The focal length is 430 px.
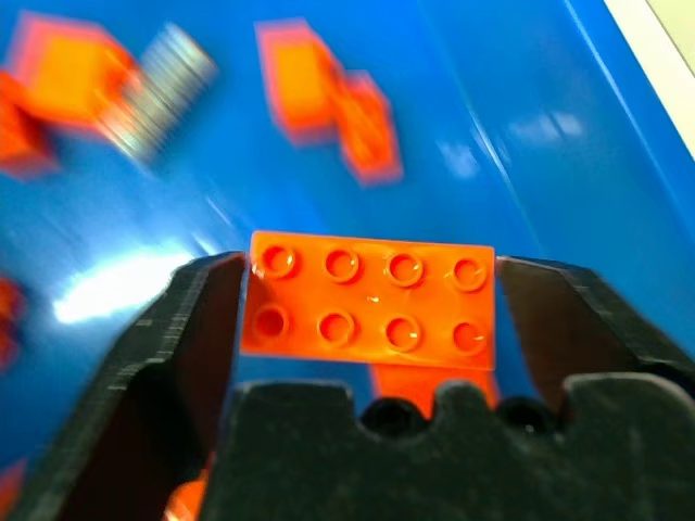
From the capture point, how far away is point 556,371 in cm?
7.9

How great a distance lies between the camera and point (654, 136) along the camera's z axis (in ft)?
0.47

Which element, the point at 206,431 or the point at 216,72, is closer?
the point at 206,431

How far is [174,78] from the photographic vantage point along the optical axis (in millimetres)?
147

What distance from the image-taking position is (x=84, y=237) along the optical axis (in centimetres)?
14.2

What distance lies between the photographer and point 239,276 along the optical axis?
0.321 feet

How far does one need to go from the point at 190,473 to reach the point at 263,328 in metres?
0.04

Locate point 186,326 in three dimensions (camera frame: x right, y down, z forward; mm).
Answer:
(-24, 10, 66)

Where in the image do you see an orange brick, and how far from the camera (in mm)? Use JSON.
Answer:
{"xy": [369, 295], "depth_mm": 97}

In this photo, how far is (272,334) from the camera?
0.319 ft

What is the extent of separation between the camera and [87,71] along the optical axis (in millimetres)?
140

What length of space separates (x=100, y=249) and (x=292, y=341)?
0.09 metres

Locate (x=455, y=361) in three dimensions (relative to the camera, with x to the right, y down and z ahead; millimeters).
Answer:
(25, 22, 94)

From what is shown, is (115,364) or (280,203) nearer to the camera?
(115,364)

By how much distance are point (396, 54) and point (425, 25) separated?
17mm

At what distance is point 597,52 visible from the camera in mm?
149

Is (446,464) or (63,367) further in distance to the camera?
(63,367)
